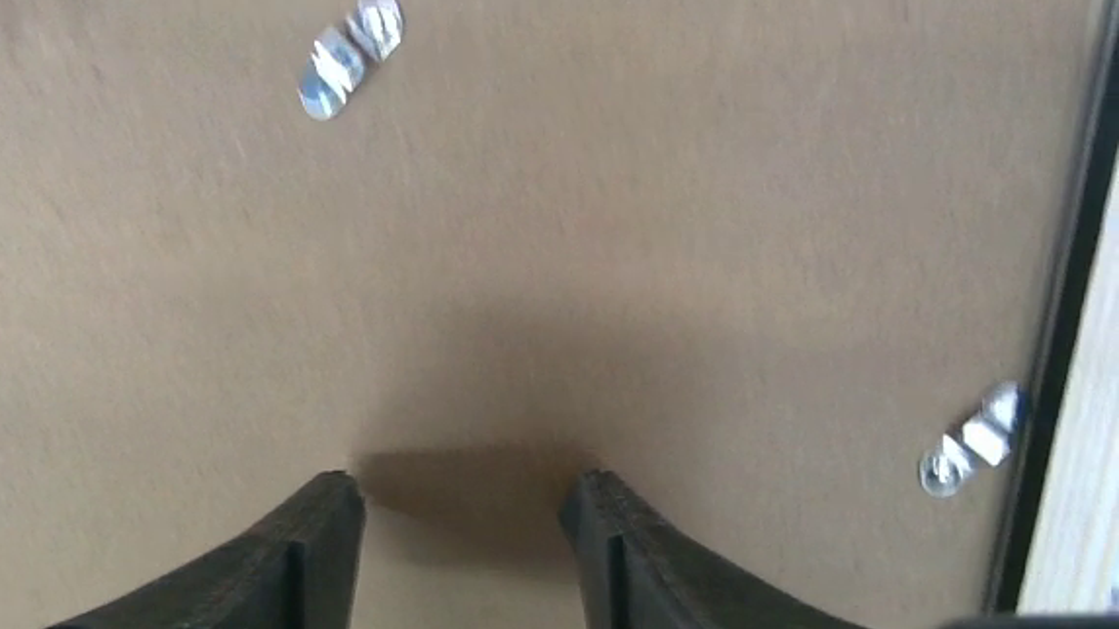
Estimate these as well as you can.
[request] Let me know the length of the small metal clip located at <983, 440>. I need it in cm.
[reply] about 2.4 centimeters
[request] Checking: how far is the small metal clip located at <983, 440> from my camera right now (cm)?
[reply] about 14.9 centimeters
